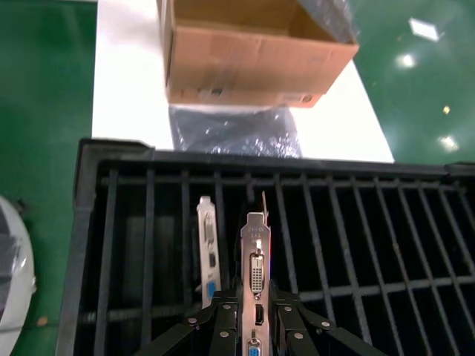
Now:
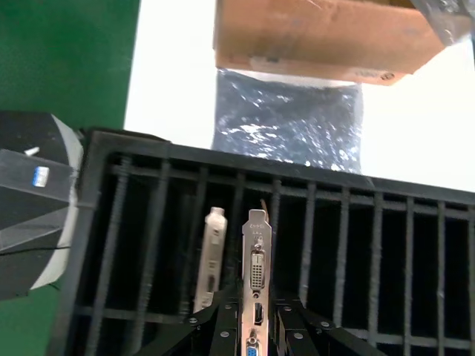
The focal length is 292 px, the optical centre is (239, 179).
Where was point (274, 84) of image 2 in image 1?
[219, 114]
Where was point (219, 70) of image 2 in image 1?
[171, 106]
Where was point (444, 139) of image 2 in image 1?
[361, 141]
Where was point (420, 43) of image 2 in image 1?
[324, 67]
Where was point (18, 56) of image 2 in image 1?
out of view
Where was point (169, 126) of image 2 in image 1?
hidden
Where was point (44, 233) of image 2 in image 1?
out of view
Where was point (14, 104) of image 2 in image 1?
out of view
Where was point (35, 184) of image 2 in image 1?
out of view
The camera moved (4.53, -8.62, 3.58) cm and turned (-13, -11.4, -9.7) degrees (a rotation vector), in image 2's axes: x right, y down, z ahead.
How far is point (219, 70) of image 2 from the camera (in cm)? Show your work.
Same point in image 1: (171, 106)
Lens distortion: small
Without the rotation = (171, 106) rotated by (13, 11.4, 9.7) degrees = (247, 26)
Shift in y = 26 - 70 = -44 px
Pixels from centre = 26 - 179 = -153 px
Depth = (focal length · move down - pixels from centre · move ahead) / shift = (292 · (-8.62) - (-153) · 3.58) / (-44) = (-2517.04 - (-547.74)) / (-44) = -1969.3 / (-44) = 44.8 cm
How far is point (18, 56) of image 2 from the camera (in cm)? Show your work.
Same point in image 1: out of view, so can't triangulate
Estimated depth ≈ 114.7 cm
